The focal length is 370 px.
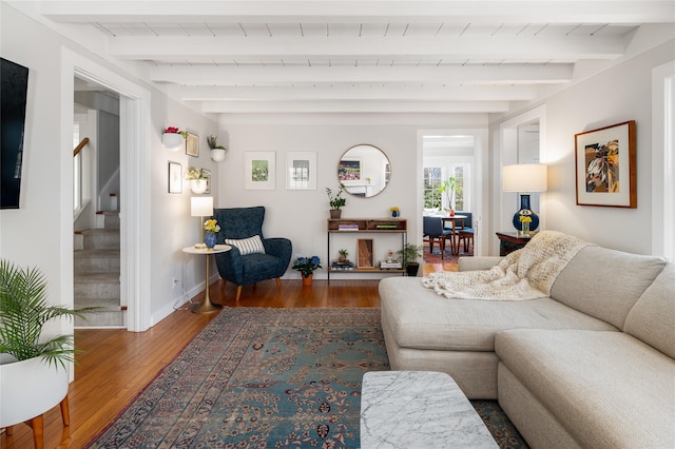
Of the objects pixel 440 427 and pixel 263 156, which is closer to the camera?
pixel 440 427

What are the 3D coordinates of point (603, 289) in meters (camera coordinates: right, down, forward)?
(1.59, 0.39, 2.19)

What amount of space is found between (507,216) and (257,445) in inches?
167

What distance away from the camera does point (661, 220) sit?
2.45 metres

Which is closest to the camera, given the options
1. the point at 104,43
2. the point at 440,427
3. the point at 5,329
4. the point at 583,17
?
the point at 440,427

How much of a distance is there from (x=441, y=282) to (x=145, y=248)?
2.61 meters

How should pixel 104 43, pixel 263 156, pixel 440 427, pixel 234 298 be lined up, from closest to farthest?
pixel 440 427 → pixel 104 43 → pixel 234 298 → pixel 263 156

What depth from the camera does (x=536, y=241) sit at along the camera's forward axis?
3.09 m

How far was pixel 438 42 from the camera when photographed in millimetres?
2785

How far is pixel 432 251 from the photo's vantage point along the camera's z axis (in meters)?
8.23

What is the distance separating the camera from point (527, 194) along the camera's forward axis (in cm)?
434

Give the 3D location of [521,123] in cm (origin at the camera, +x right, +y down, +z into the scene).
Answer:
(219, -120, 437)

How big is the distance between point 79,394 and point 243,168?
363 centimetres

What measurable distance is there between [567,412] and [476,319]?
0.81 metres

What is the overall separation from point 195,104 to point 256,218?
162 cm

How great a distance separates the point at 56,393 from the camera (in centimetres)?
171

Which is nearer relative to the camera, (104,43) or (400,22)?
(400,22)

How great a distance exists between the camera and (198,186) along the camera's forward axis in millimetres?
4332

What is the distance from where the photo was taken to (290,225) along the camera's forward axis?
536 centimetres

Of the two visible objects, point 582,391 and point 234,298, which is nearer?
point 582,391

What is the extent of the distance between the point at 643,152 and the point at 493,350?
1827 mm

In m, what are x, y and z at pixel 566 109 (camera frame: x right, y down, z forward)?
(2.17, -1.09, 3.47)

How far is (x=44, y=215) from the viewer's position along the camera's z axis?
219 centimetres
